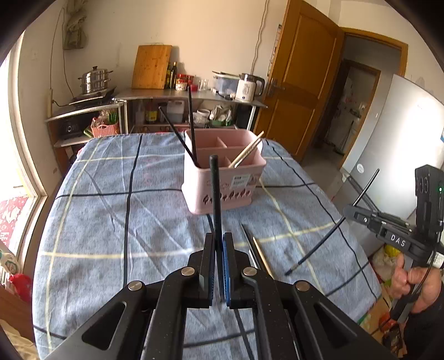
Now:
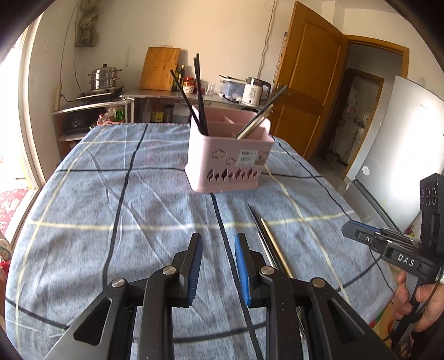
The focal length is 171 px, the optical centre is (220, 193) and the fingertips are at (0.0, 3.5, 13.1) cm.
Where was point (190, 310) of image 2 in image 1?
[196, 322]
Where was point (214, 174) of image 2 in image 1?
[210, 198]
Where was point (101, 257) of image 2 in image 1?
[118, 283]
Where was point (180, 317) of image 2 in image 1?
[189, 328]
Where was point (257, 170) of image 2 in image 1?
[250, 189]
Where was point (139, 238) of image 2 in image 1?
[148, 265]
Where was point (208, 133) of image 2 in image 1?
[201, 166]
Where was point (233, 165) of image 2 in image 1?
[227, 188]
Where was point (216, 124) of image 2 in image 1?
[209, 151]
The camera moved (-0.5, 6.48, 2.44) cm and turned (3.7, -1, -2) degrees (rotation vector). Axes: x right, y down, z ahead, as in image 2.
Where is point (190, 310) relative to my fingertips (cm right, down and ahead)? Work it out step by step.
In image 1: (196, 322)
Lens distortion: too large to triangulate
Depth by eye ≈ 15.5 cm
Right of the camera ≈ -3.3 cm
Down from the camera ≈ 12.9 cm
Offset = (right, down, depth) - fingertips = (-3.3, 12.9, 15.5) - (0.0, 3.5, 13.1) = (-3.3, 9.4, 2.4) cm
Would the fingertips close on that exact spot? no
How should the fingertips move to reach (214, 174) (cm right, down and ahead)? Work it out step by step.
In image 1: (210, 198)
Lens distortion: small
With the camera's turn undone = (210, 198) rotated by (-3.7, 1, 2) degrees = (213, 209)
Parallax in y = 209 - 174 = 35 px
Pixels from centre = 209 - 193 = 16 px
Depth = (focal length * move down - pixels from centre * move ahead) / parallax = (171 * 6.48 - 16 * 2.44) / 35 = (1108.08 - 39.04) / 35 = 1069.04 / 35 = 30.5 cm
Right of the camera ≈ -0.9 cm
Down from the camera ≈ -3.4 cm
Offset = (right, down, depth) - fingertips = (-0.9, -3.4, 30.5) - (0.0, 3.5, 13.1) = (-0.9, -6.9, 17.4) cm
Would the fingertips close on that exact spot? no
